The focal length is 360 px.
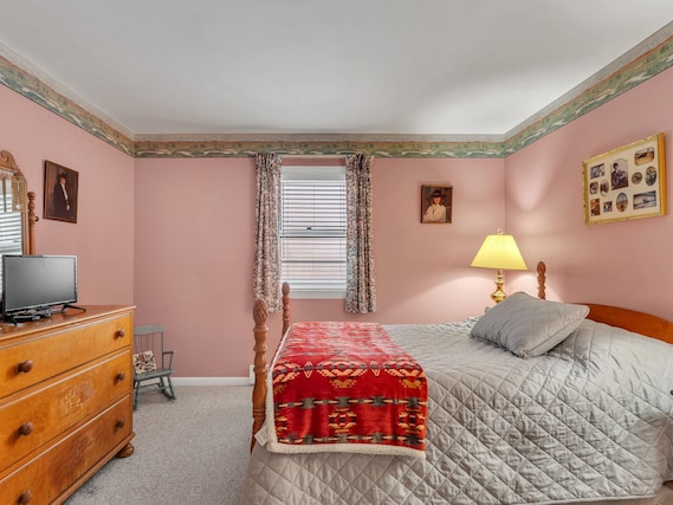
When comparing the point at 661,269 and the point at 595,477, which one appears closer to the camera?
the point at 595,477

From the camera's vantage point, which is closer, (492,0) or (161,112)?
(492,0)

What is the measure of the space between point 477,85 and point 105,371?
3349 mm

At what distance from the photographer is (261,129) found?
367 centimetres

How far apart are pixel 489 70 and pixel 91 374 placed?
3.32 metres

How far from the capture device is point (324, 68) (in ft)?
8.30

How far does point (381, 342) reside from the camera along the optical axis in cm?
229

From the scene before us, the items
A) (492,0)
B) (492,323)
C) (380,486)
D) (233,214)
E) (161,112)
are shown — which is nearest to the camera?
(380,486)

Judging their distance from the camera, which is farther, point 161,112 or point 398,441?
point 161,112

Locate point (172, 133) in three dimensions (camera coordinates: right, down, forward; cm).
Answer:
(-176, -127, 375)

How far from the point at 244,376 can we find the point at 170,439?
1.16 metres

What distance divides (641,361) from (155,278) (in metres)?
3.98

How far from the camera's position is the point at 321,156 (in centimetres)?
388

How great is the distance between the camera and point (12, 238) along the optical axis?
86.4 inches

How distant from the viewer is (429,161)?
3.96 meters

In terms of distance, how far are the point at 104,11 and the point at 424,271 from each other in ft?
11.1

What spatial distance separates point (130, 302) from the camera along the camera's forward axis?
373cm

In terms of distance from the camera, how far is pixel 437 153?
3.95 metres

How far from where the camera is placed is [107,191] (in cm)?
334

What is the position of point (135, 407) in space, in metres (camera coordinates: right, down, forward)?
(-1.86, 1.43, 3.24)

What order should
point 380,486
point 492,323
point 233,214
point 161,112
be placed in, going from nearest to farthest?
point 380,486 → point 492,323 → point 161,112 → point 233,214

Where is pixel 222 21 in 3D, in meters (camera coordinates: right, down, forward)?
(-0.65, -1.32, 2.02)

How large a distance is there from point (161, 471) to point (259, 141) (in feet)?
10.0
